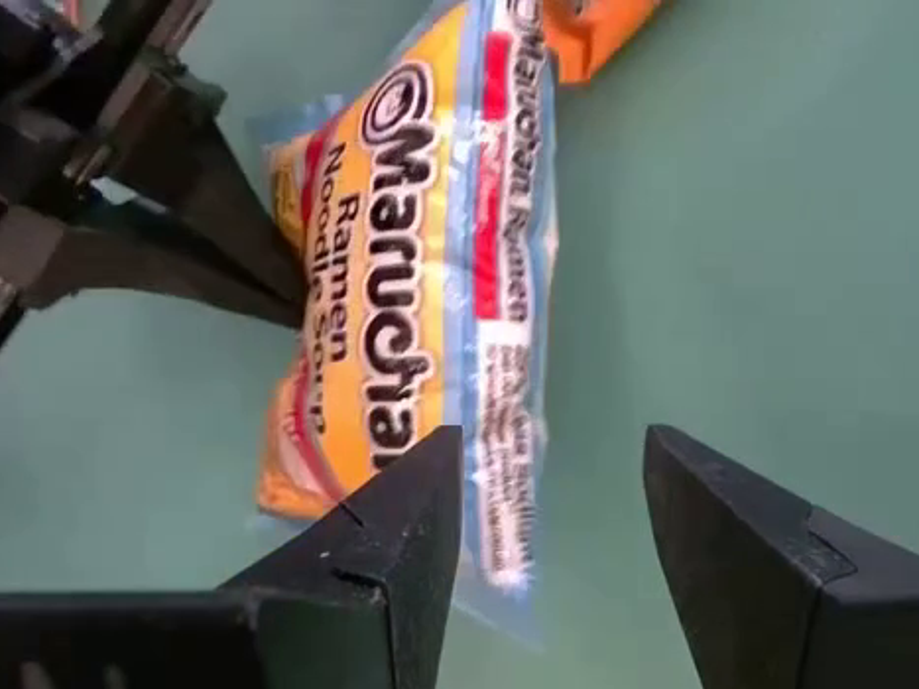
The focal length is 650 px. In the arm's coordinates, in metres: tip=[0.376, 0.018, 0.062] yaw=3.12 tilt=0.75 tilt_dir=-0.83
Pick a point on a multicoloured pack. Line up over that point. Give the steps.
Multicoloured pack: pixel (414, 186)
Where the gripper would land: (684, 462)
Offset right in the picture ≈ -0.039 m
Offset up in the picture ≈ 0.061 m
Picture right, in the arm's axes = (cos(yaw), sin(yaw)) = (cos(3.12), sin(3.12)) = (-1.000, 0.022)
Picture up, in the arm's axes = (-sin(yaw), cos(yaw)) = (-0.022, -1.000)
Move = offset right × picture right + offset up × picture up = -0.039 × (-1.000, 0.022) + 0.061 × (-0.022, -1.000) = (0.038, -0.062) m
New position = tip + move = (0.376, 0.018) + (0.038, -0.062) = (0.414, -0.044) m
Length of the move = √(0.038² + (-0.062)²) = 0.073 m
Lined up before moving (within 0.02 m)? 0.073 ≥ 0.02, so no
